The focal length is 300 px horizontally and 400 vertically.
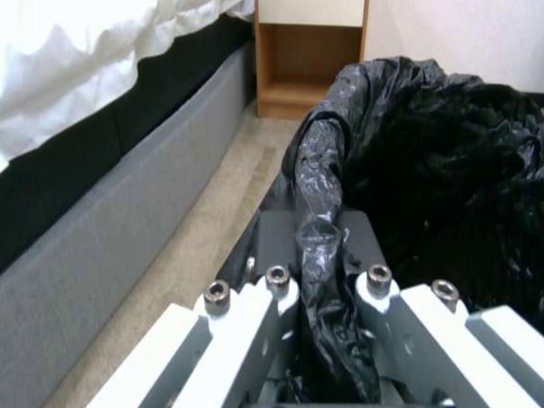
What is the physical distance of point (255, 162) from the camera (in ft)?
3.287

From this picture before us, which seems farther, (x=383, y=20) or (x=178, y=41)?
(x=383, y=20)

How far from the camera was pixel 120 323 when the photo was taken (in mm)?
581

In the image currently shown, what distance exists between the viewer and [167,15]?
1.939 feet

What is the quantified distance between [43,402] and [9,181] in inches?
10.36

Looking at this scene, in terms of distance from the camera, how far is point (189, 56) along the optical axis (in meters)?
0.822

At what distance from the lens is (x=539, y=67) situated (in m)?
1.224

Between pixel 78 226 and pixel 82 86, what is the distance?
6.56 inches

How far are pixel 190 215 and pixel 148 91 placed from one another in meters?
0.259

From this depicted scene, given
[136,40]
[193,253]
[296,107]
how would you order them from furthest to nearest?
[296,107]
[193,253]
[136,40]

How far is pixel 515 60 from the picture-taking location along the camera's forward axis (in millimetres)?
1237

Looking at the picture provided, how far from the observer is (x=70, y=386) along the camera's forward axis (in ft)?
1.639

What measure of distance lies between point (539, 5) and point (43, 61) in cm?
160.1

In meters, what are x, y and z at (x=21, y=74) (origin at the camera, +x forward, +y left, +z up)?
(0.345, 0.281, 0.109)

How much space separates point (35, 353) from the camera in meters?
0.444

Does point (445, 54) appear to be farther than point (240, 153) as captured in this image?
Yes

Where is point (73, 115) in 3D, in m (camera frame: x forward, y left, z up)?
(0.419, 0.270, 0.090)

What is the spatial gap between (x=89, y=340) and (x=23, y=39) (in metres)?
0.374

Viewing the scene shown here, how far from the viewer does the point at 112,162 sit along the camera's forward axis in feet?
1.879

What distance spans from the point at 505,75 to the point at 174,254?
4.712 feet

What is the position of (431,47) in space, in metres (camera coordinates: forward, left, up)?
(1.296, -0.697, 0.512)

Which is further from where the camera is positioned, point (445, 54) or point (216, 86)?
point (445, 54)

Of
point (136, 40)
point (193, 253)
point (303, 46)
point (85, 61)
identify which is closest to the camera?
point (85, 61)
